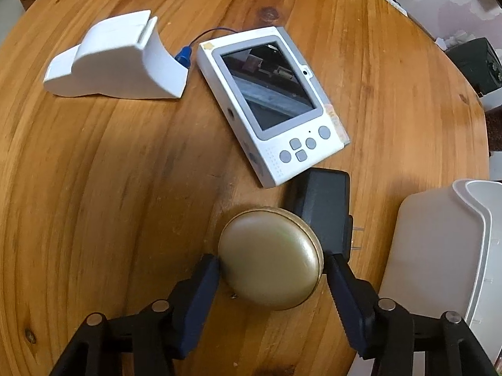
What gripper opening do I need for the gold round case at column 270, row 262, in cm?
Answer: Around 5.2cm across.
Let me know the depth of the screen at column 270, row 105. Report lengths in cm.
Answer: The camera is 11.5cm from the screen at column 270, row 105.
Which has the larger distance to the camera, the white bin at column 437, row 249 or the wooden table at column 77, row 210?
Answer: Probably the white bin.
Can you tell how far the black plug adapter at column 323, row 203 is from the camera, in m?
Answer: About 0.126m from the camera.
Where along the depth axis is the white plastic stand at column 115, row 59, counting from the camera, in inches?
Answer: It's about 2.8in away.
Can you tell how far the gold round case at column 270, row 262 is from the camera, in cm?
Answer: It's 10.4cm away.
